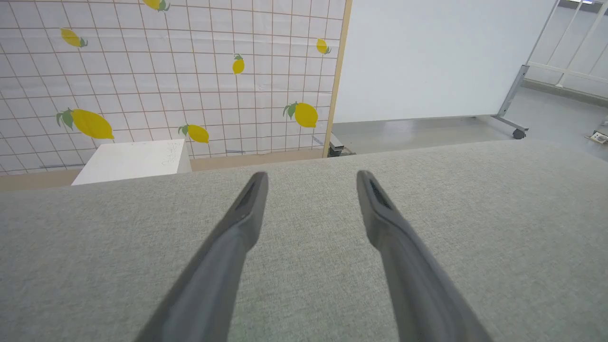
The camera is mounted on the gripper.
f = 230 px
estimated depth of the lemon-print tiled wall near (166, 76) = 0.589 m
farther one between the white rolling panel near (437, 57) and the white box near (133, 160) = the white rolling panel
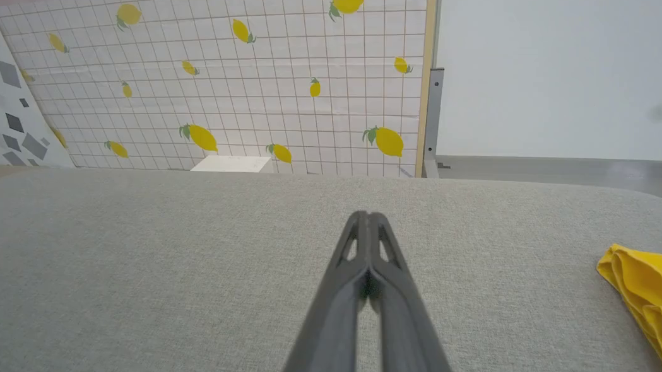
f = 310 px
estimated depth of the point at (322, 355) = 0.060 m
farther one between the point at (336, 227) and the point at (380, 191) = the point at (380, 191)
